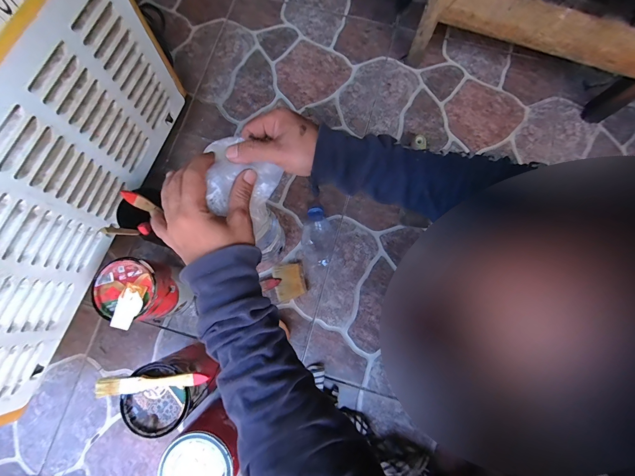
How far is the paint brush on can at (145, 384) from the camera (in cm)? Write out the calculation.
Edge pixels: (94, 390), (208, 376)
Real span: about 16.5 cm
Span in pixels = sqrt((208 - 94)^2 + (390 - 376)^2) = 115 px
Focal length: about 290 px
Depth = focal length * real span / span in pixels = 290 * 16.5 / 115 = 41.6 cm
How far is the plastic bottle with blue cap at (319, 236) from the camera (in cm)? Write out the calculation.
Edge pixels: (322, 209), (311, 264)
Real span: about 11.0 cm
Span in pixels = sqrt((322 - 311)^2 + (264 - 209)^2) = 56 px
Depth = focal length * real span / span in pixels = 290 * 11.0 / 56 = 57.0 cm
